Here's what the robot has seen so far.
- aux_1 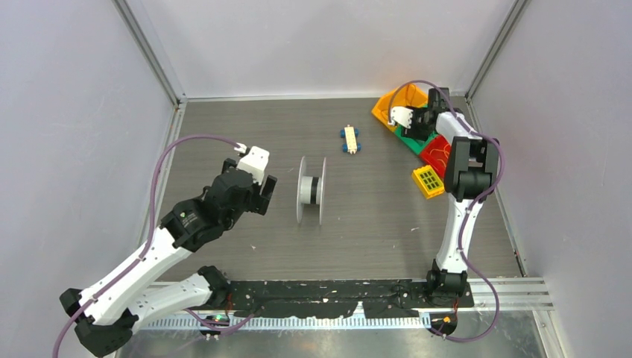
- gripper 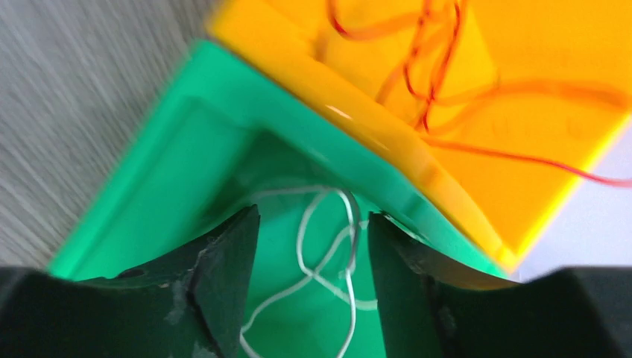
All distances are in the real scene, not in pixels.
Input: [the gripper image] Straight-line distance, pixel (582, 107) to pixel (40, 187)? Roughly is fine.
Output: 10 inches
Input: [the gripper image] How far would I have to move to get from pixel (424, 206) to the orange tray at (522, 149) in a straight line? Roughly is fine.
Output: 5 inches
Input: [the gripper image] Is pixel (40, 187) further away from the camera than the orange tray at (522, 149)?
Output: no
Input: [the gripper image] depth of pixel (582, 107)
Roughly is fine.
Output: 7 inches
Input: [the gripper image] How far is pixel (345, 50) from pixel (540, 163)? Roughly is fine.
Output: 5 inches
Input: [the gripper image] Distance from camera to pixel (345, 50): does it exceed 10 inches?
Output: no
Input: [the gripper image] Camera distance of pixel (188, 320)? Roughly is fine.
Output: 3 inches
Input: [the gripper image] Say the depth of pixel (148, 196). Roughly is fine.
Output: 4 inches
